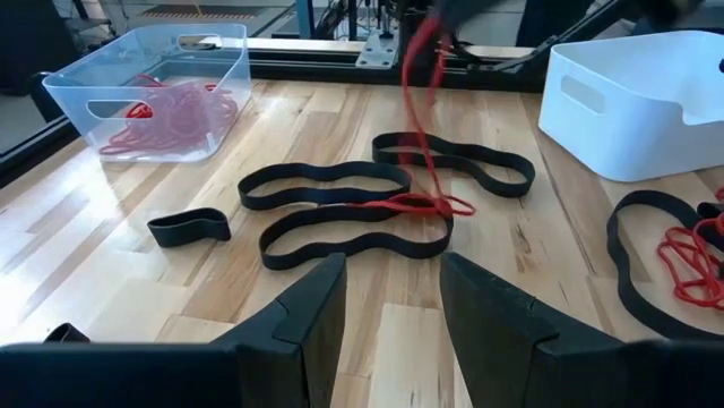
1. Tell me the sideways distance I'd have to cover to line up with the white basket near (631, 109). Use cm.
19.7 cm right or so.
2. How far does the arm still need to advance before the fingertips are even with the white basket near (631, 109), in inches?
Close to 7.7 in.
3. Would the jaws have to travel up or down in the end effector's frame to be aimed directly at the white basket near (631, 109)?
The gripper should go up.
